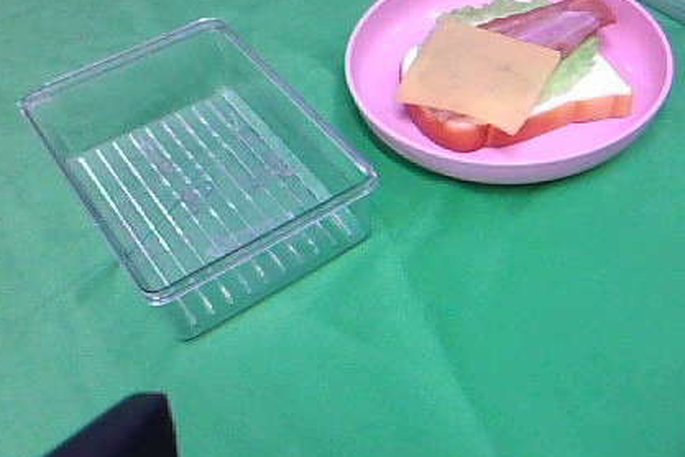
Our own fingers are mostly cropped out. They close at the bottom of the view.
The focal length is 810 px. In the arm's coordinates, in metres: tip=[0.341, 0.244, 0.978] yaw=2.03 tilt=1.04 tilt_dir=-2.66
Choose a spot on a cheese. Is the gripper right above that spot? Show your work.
Cheese: pixel (473, 71)
Going straight down, the gripper lands: below the picture
Error right in the picture ≈ 0.023 m
Error up in the picture ≈ 0.356 m
Picture right, in the arm's axes = (cos(yaw), sin(yaw)) = (cos(2.03), sin(2.03)) = (-0.443, 0.896)
Picture up, in the arm's axes = (-sin(yaw), cos(yaw)) = (-0.896, -0.443)
Move = error right * picture right + error up * picture up = 0.023 * (-0.443, 0.896) + 0.356 * (-0.896, -0.443) = (-0.329, -0.137) m
New position = tip + move = (0.341, 0.244) + (-0.329, -0.137) = (0.012, 0.107) m
Length of the move = sqrt((-0.329)^2 + (-0.137)^2) = 0.356 m
Lined up (within 0.02 m)? 0.356 >= 0.02, so no
